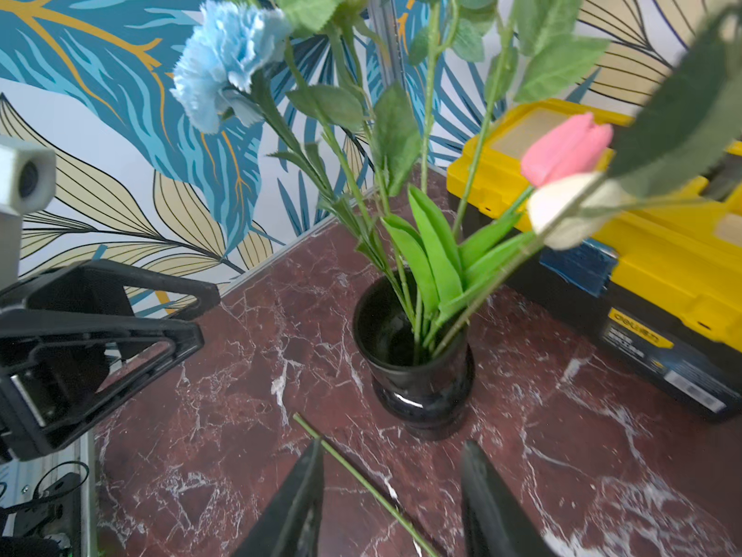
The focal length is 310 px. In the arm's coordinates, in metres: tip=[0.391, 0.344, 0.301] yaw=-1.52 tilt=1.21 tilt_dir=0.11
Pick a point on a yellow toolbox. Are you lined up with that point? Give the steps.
Yellow toolbox: at (706, 290)
Spot straight below the gripper: (441, 542)
Error right in the image ≈ 0.219 m
Error up in the image ≈ 0.124 m
Image right, in the arm's axes = (cos(yaw), sin(yaw)) = (cos(-1.52), sin(-1.52)) = (0.051, -0.999)
Image up, in the arm's axes = (-sin(yaw), cos(yaw)) = (0.999, 0.051)
Move = error right × image right + error up × image up = 0.219 × (0.051, -0.999) + 0.124 × (0.999, 0.051) = (0.135, -0.212) m
New position = tip + move = (0.391, 0.344) + (0.135, -0.212) = (0.526, 0.132) m
Distance to move = √(0.135² + (-0.212)²) = 0.251 m
Lined up (within 0.02 m)? 0.251 ≥ 0.02, so no
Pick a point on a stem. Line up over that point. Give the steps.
Stem: at (420, 540)
Spot straight below the gripper: (441, 542)
Error right in the image ≈ -0.020 m
Error up in the image ≈ 0.001 m
Image right, in the arm's axes = (cos(yaw), sin(yaw)) = (cos(-1.52), sin(-1.52)) = (0.051, -0.999)
Image up, in the arm's axes = (-sin(yaw), cos(yaw)) = (0.999, 0.051)
Move = error right × image right + error up × image up = -0.020 × (0.051, -0.999) + 0.001 × (0.999, 0.051) = (0.000, 0.020) m
New position = tip + move = (0.391, 0.344) + (0.000, 0.020) = (0.391, 0.364) m
Distance to move = √(0.000² + 0.020²) = 0.02000 m
Lined up before the move (within 0.02 m)? 0.02000 ≥ 0.02, so no
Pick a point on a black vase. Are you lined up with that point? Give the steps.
Black vase: at (423, 393)
Spot straight below the gripper: (441, 542)
Error right in the image ≈ 0.001 m
Error up in the image ≈ 0.082 m
Image right, in the arm's axes = (cos(yaw), sin(yaw)) = (cos(-1.52), sin(-1.52)) = (0.051, -0.999)
Image up, in the arm's axes = (-sin(yaw), cos(yaw)) = (0.999, 0.051)
Move = error right × image right + error up × image up = 0.001 × (0.051, -0.999) + 0.082 × (0.999, 0.051) = (0.082, 0.003) m
New position = tip + move = (0.391, 0.344) + (0.082, 0.003) = (0.473, 0.347) m
Distance to move = √(0.082² + 0.003²) = 0.082 m
Lined up (within 0.02 m)? 0.082 ≥ 0.02, so no
